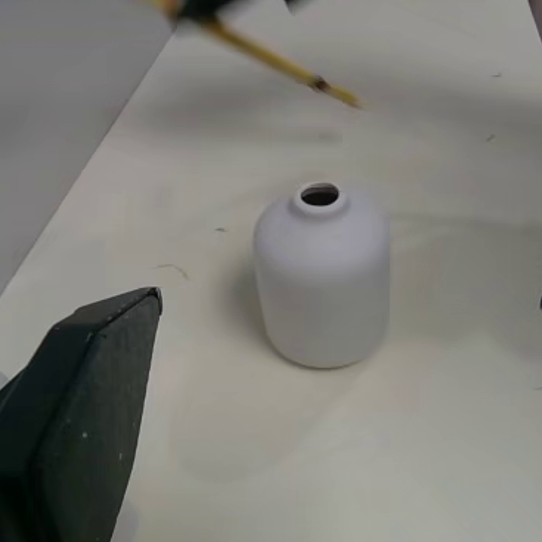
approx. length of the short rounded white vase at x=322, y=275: 93 mm.
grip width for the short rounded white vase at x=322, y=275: 62 mm.
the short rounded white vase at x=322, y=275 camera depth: 256 mm.
